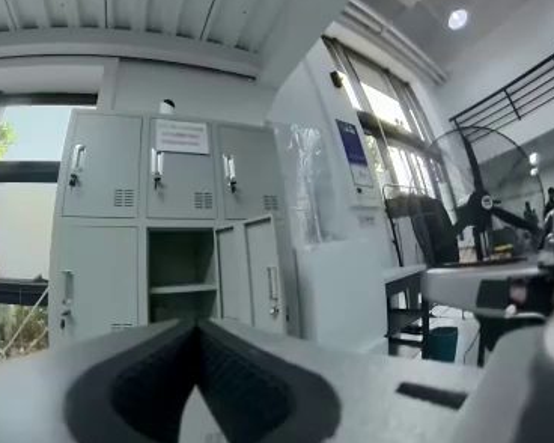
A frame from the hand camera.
Operator: Does this frame include the lockers?
Robot: yes
Operator: Less than 19 inches from the camera: is that where pixel <3, 293> is?
Robot: no
